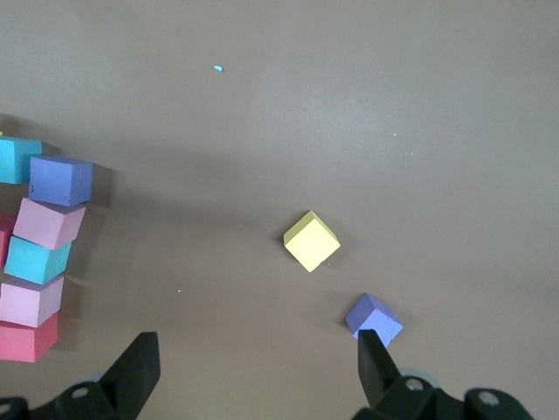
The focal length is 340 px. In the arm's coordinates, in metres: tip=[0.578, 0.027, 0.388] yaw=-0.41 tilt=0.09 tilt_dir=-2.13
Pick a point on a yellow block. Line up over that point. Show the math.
Yellow block: at (311, 242)
Going straight down, the gripper lands at: (275, 199)
Gap right in the picture ≈ 0.053 m
Gap up in the picture ≈ -0.055 m
Picture right, in the arm's axes = (cos(yaw), sin(yaw)) = (cos(-0.41), sin(-0.41)) = (0.917, -0.399)
Picture up, in the arm's axes = (-sin(yaw), cos(yaw)) = (0.399, 0.917)
Move = gap right × picture right + gap up × picture up = 0.053 × (0.917, -0.399) + (-0.055) × (0.399, 0.917) = (0.027, -0.072) m
Goal = tip + move = (0.578, 0.027) + (0.027, -0.072) = (0.605, -0.045) m
Length of the move = √(0.027² + (-0.072)²) = 0.077 m
Already lined up (within 0.02 m)? 0.077 ≥ 0.02, so no
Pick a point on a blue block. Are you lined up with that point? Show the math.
Blue block: at (61, 179)
Going straight down, the gripper lands at: (275, 199)
Gap right in the picture ≈ -0.304 m
Gap up in the picture ≈ 0.041 m
Picture right, in the arm's axes = (cos(yaw), sin(yaw)) = (cos(-0.41), sin(-0.41)) = (0.917, -0.399)
Picture up, in the arm's axes = (-sin(yaw), cos(yaw)) = (0.399, 0.917)
Move = gap right × picture right + gap up × picture up = -0.304 × (0.917, -0.399) + 0.041 × (0.399, 0.917) = (-0.262, 0.159) m
Goal = tip + move = (0.578, 0.027) + (-0.262, 0.159) = (0.316, 0.186) m
Length of the move = √((-0.262)² + 0.159²) = 0.306 m
Lined up (within 0.02 m)? 0.306 ≥ 0.02, so no
